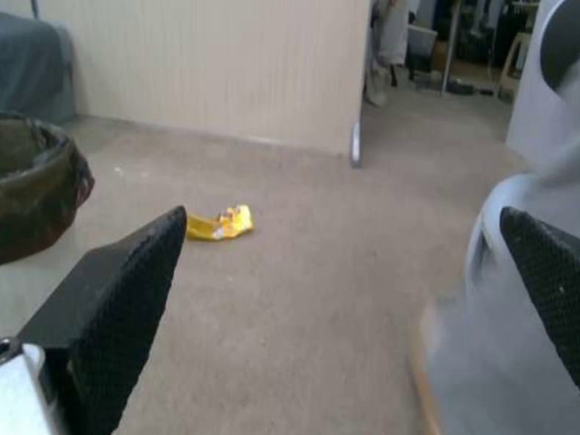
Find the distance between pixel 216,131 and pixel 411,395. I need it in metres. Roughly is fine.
About 1.3 m.
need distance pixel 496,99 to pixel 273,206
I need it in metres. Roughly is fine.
About 2.8 m.
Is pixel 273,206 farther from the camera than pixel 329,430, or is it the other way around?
Pixel 273,206.
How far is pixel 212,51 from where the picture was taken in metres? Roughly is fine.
About 1.5 m.
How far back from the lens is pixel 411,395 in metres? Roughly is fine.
About 0.6 m.
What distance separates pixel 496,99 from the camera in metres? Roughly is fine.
About 3.0 m.
